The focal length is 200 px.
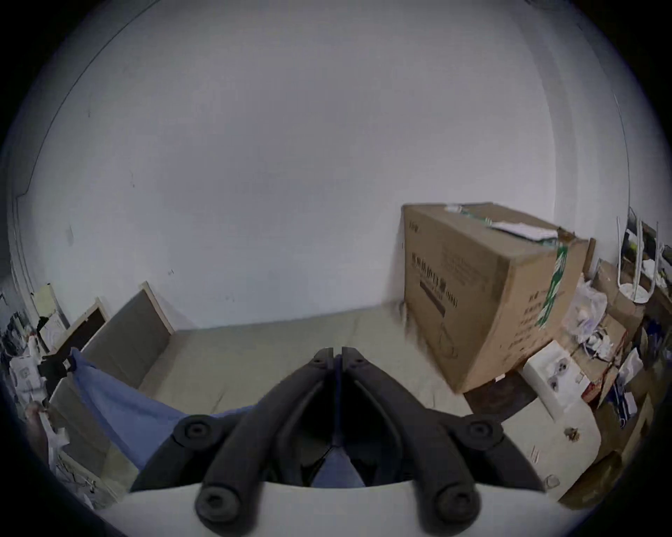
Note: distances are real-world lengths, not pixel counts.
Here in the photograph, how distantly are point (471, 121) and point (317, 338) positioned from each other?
1305 millimetres

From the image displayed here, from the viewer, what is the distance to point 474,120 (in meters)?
0.64

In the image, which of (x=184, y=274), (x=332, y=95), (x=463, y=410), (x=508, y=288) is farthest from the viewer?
(x=184, y=274)

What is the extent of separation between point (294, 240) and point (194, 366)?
0.81 m

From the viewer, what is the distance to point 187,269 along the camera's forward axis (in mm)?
872

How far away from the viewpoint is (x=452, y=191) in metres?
0.81

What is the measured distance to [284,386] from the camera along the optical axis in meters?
0.07

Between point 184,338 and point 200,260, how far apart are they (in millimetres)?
531

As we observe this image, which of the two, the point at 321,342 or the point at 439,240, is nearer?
the point at 439,240

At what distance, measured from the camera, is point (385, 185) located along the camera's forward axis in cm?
78.9

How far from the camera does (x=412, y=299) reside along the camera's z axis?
2.974 ft

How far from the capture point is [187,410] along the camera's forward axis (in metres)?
0.51

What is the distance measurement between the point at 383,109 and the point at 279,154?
475mm

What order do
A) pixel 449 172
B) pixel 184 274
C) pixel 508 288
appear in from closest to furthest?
pixel 508 288, pixel 449 172, pixel 184 274

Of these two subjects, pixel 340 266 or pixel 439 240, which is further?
pixel 340 266

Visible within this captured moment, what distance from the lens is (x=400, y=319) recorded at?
90.5 cm

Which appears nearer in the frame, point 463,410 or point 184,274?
point 463,410

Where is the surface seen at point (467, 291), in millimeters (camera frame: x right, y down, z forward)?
(354, 61, 461)

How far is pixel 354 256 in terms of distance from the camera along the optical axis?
0.92 meters

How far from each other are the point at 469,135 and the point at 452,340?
933 mm

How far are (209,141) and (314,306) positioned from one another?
37.49 inches

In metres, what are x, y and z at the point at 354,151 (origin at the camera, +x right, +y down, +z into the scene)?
(0.075, -0.478, 0.720)

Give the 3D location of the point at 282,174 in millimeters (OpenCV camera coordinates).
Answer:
(-217, -386, 740)
